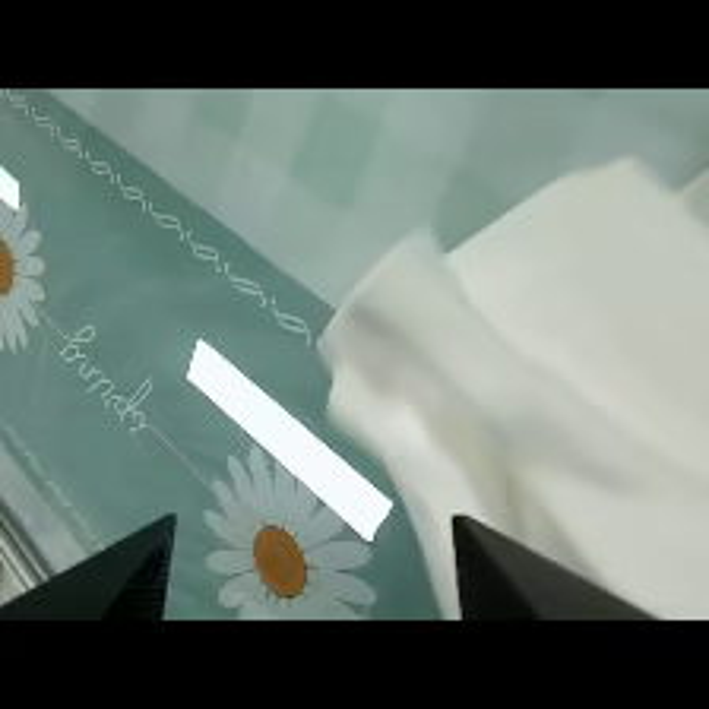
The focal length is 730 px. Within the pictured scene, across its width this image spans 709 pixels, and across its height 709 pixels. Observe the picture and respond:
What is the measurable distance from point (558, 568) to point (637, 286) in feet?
0.398

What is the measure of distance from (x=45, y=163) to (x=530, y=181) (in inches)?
14.23

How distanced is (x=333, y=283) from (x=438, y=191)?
0.067 metres

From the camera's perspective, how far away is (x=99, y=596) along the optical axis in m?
0.141

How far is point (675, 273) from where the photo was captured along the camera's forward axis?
0.231 m

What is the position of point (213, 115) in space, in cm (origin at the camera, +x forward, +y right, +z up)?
(37.3, -4.8, 14.3)

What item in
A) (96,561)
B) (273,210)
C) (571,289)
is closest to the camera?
(96,561)

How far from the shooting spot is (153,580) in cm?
17.4

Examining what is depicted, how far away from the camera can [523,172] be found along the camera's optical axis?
26.1cm

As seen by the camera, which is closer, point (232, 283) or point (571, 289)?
point (571, 289)

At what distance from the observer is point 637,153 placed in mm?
234

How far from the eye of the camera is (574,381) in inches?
10.15

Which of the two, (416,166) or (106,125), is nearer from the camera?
(416,166)

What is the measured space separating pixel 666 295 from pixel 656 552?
86 millimetres

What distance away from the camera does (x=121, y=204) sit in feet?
1.451

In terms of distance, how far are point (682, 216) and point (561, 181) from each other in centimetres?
4.1

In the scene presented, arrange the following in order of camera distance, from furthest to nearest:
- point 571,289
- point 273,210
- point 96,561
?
1. point 273,210
2. point 571,289
3. point 96,561

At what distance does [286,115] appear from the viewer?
338mm

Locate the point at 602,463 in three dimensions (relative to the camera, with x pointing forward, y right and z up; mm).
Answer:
(254, 103, -24)

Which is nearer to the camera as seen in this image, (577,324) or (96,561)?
(96,561)

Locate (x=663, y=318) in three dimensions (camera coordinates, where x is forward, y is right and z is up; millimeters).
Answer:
(235, 115, 24)

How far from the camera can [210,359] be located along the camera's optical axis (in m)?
0.405
